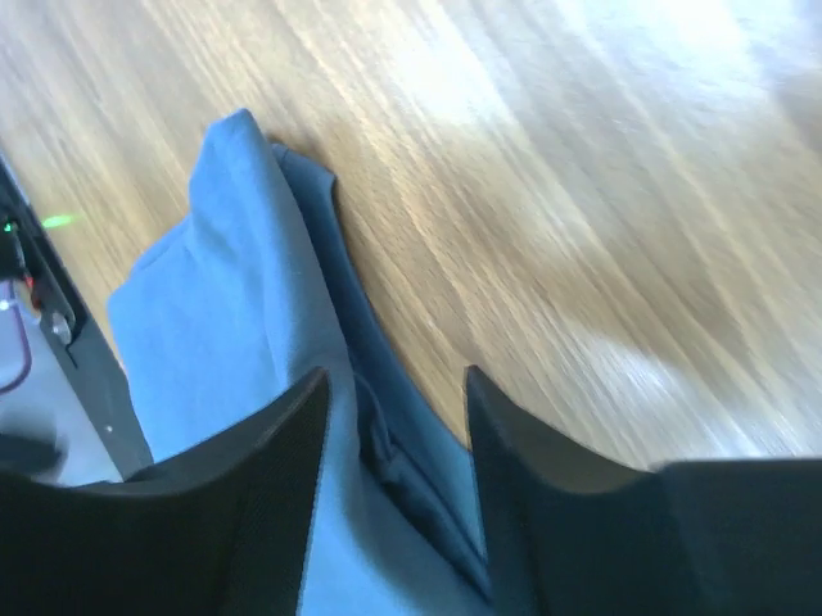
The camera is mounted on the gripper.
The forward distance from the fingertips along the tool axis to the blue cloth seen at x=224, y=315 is 8.1cm.
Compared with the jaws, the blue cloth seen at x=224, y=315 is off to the left.
